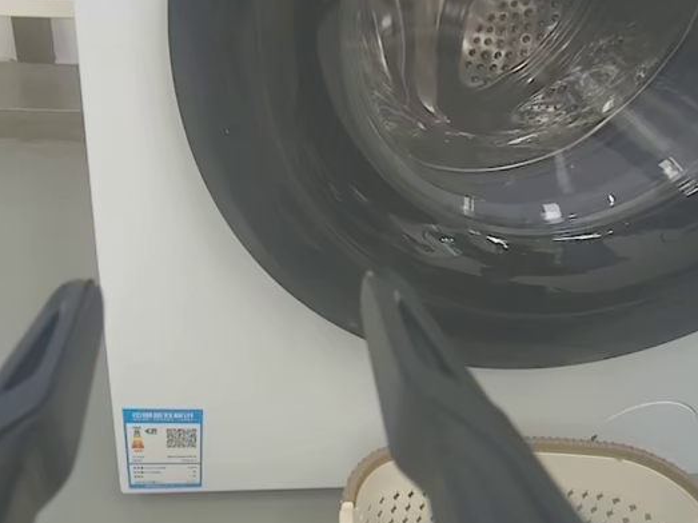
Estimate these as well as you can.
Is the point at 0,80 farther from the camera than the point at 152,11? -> Yes
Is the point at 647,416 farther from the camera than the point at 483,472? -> Yes
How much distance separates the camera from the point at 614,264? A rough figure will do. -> The depth of the point at 614,264 is 19 inches.
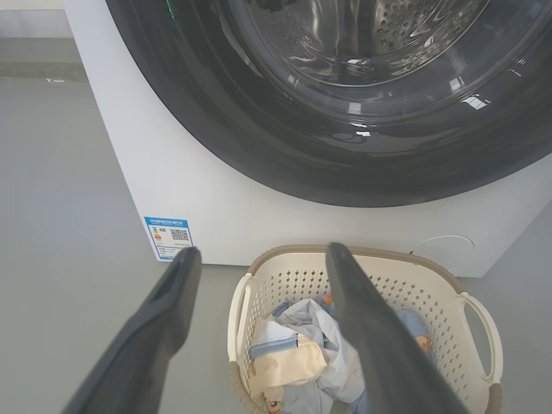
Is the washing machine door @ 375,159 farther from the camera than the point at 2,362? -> No
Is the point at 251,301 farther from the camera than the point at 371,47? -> Yes
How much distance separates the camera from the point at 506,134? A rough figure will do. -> The depth of the point at 506,134 is 12 inches.
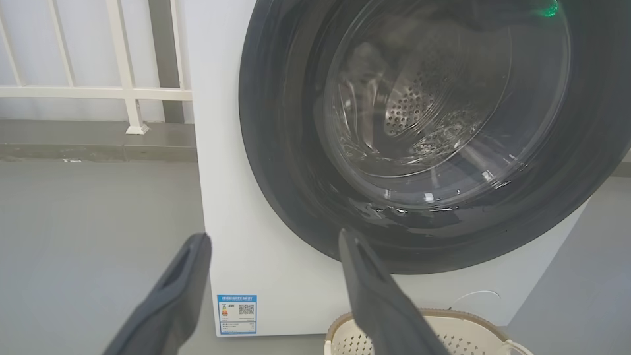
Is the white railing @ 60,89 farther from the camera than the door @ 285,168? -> Yes
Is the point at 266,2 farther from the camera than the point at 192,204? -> No
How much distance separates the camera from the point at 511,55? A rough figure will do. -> The depth of the point at 511,55 is 16 inches.
